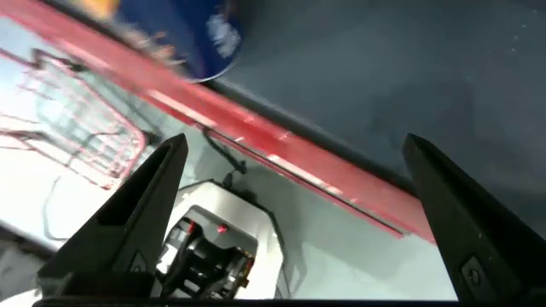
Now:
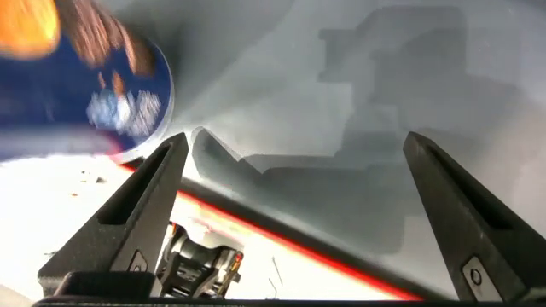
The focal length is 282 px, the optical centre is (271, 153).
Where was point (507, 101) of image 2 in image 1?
[458, 57]
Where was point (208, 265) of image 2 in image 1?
[219, 266]
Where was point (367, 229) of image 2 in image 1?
[355, 137]
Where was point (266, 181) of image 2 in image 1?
[288, 100]
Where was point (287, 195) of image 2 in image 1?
[301, 110]
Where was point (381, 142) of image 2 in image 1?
[369, 79]
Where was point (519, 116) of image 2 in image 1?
[466, 66]
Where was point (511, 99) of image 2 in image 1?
[461, 55]
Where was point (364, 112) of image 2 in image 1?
[358, 58]
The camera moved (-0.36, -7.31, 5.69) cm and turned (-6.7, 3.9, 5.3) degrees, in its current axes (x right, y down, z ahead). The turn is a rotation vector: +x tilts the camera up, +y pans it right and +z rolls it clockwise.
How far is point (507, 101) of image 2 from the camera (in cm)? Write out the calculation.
Same point in image 1: (458, 57)
Lens distortion: small
With the camera's turn undone = (458, 57) rotated by (6.7, -3.9, -5.3) degrees = (429, 7)
Disparity in y = 7 - 101 = -94 px
Pixels from centre = 7 - 153 = -146 px
Depth = (focal length · move down - pixels from centre · move ahead) / disparity = (282 · (-7.31) - (-146) · 5.69) / (-94) = (-2061.42 - (-830.74)) / (-94) = -1230.68 / (-94) = 13.1 cm
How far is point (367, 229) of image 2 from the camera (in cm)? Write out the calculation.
Same point in image 1: (355, 137)
Lens distortion: small
With the camera's turn undone = (355, 137) rotated by (6.7, -3.9, -5.3) degrees = (332, 97)
Disparity in y = 97 - 229 = -132 px
Pixels from centre = 97 - 153 = -56 px
Depth = (focal length · move down - pixels from centre · move ahead) / disparity = (282 · (-7.31) - (-56) · 5.69) / (-132) = (-2061.42 - (-318.64)) / (-132) = -1742.78 / (-132) = 13.2 cm
